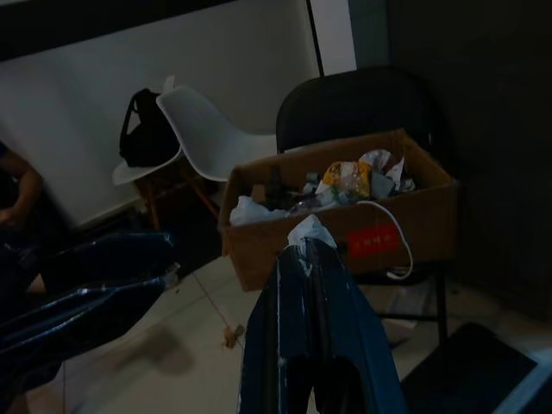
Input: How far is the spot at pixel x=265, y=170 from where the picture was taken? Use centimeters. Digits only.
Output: 86.0
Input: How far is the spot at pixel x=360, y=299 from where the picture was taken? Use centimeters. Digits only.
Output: 8.0
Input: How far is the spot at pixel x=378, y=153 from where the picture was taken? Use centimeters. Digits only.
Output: 74.2
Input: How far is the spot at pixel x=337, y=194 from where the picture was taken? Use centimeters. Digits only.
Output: 64.5
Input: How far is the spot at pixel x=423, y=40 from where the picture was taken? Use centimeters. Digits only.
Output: 83.4
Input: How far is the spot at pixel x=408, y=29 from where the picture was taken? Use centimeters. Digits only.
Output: 85.8
